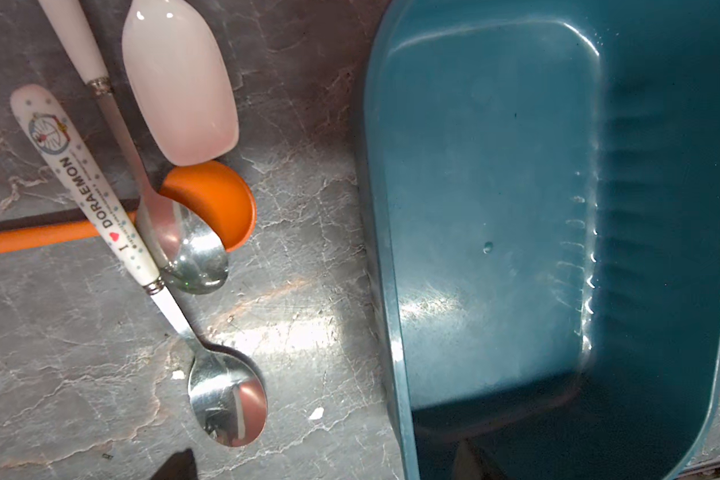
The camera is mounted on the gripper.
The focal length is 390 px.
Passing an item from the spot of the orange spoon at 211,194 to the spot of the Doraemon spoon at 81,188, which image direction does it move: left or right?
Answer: left
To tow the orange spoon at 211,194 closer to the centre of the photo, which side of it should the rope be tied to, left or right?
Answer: right
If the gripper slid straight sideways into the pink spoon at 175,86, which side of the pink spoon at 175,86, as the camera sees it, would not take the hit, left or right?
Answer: left
